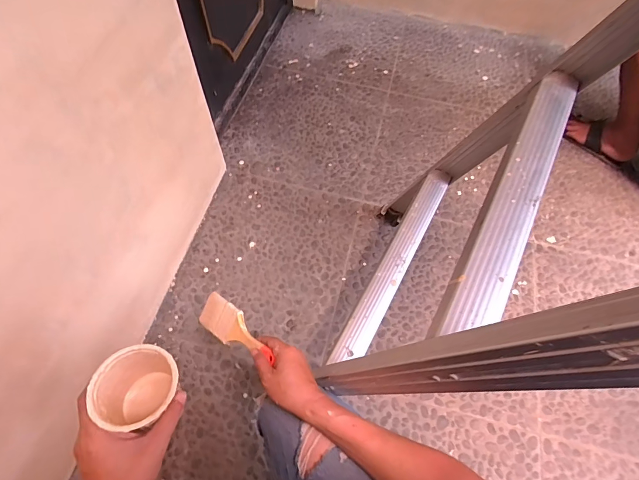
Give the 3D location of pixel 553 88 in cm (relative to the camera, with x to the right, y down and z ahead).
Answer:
(31.3, -20.2, 47.9)

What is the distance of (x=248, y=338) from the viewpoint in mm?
587

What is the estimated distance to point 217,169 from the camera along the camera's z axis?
0.994 m

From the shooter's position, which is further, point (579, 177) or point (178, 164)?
point (579, 177)

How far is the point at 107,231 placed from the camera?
62.8 cm

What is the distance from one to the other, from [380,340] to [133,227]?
1.925 ft

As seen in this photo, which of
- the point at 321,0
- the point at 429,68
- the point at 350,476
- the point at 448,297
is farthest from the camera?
the point at 321,0

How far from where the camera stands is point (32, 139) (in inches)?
18.54

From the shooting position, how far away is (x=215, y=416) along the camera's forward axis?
0.757 metres

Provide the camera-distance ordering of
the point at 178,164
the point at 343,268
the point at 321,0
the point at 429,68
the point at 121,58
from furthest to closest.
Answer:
the point at 321,0
the point at 429,68
the point at 343,268
the point at 178,164
the point at 121,58

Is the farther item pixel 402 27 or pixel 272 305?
pixel 402 27

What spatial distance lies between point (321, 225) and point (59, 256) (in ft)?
1.957

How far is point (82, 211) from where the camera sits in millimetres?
567

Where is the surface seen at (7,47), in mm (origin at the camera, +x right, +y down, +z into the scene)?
(-353, -218, 421)

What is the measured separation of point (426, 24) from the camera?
144.9cm

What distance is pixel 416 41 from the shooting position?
1.398 metres

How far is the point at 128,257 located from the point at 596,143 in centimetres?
139.9

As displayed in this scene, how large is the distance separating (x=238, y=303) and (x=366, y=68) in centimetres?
96.4

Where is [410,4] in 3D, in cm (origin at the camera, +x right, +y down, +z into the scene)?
(36.4, -93.4, 144.8)

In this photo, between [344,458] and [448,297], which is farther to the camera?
[344,458]

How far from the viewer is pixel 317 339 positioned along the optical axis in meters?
0.844

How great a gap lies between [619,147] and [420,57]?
2.422 ft

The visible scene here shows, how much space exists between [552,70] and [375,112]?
0.751m
